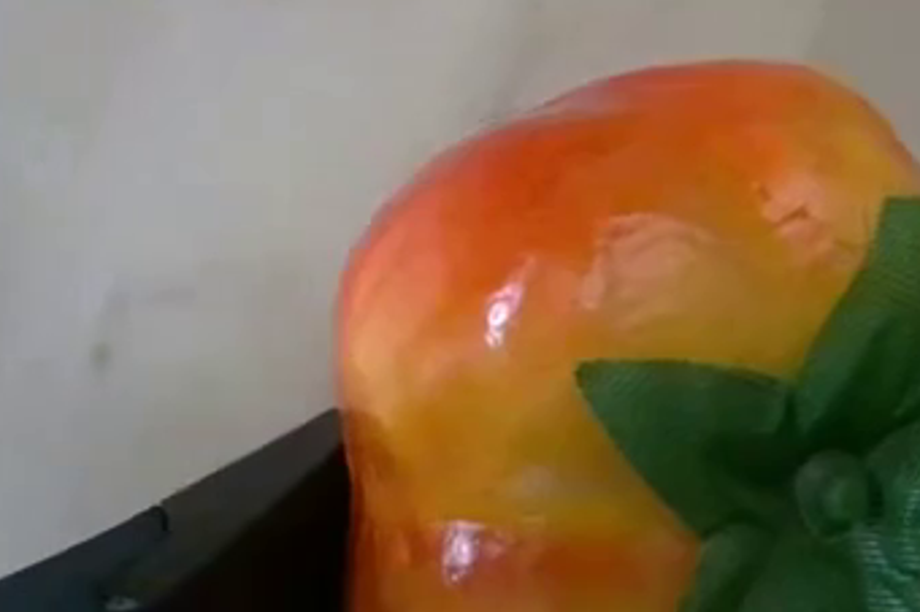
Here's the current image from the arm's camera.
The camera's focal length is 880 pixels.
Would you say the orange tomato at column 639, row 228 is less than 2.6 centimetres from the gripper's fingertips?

no

